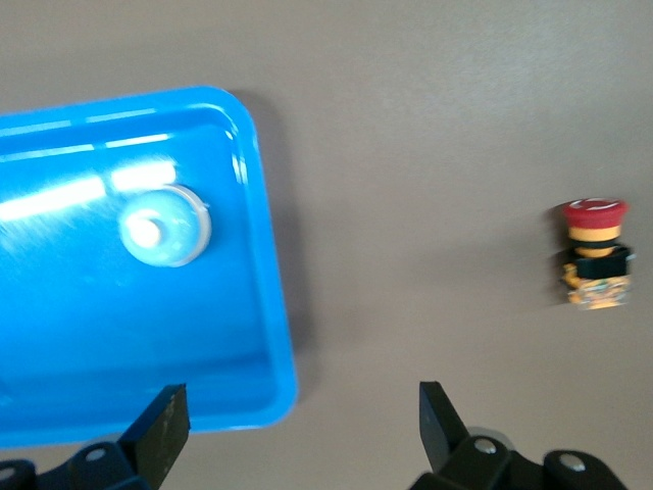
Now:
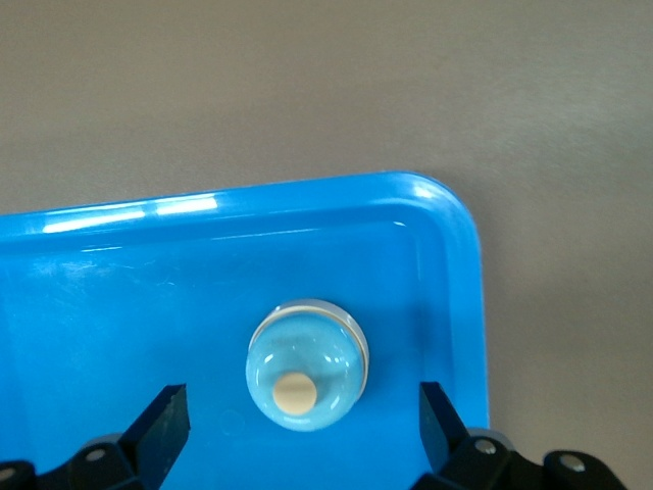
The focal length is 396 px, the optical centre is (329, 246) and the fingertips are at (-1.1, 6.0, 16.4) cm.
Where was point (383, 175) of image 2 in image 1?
[194, 88]
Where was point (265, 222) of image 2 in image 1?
[123, 127]
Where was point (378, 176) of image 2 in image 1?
[191, 89]
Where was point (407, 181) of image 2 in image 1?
[210, 92]
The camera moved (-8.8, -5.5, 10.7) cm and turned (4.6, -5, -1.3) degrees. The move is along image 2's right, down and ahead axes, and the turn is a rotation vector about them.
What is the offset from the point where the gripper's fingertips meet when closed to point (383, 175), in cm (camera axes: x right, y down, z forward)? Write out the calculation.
In image 1: (194, 88)
Lens distortion: small
Without the rotation = (194, 88) rotated by (-4.6, 5, 1.3) degrees = (238, 125)
Shift in x = 238 - 383 = -145 px
Pixels from centre = 238 - 329 = -91 px
Depth = (focal length * move right - pixels from centre * move ahead) / shift = (396 * (-8.8) - (-91) * 10.7) / (-145) = (-3484.8 - (-973.7)) / (-145) = -2511.1 / (-145) = 17.3 cm
Right of the camera = (x - centre x) * depth / focal length = (383 - 329) * 17.3 / 396 = 2.4 cm
Down from the camera = (y - centre y) * depth / focal length = (175 - 246) * 17.3 / 396 = -3.1 cm
From the fingertips = (right, down, depth) - fingertips = (2.4, -3.1, 17.3) - (-1.1, 6.0, 16.4) = (3.5, -9.1, 0.9) cm
Would closing now pinch that exact spot? no
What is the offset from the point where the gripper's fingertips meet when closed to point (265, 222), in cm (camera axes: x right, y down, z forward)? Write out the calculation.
In image 1: (123, 127)
Lens distortion: small
Without the rotation = (123, 127) rotated by (-4.6, 5, 1.3) degrees = (171, 161)
Shift in x = 171 - 265 = -94 px
Pixels from centre = 171 - 329 = -158 px
Depth = (focal length * move right - pixels from centre * move ahead) / shift = (396 * (-8.8) - (-158) * 10.7) / (-94) = (-3484.8 - (-1690.6)) / (-94) = -1794.2 / (-94) = 19.1 cm
Right of the camera = (x - centre x) * depth / focal length = (265 - 329) * 19.1 / 396 = -3.1 cm
Down from the camera = (y - centre y) * depth / focal length = (222 - 246) * 19.1 / 396 = -1.2 cm
From the fingertips = (right, down, depth) - fingertips = (-3.1, -1.2, 19.1) - (-1.1, 6.0, 16.4) = (-2.0, -7.2, 2.7) cm
Would closing now pinch that exact spot? no
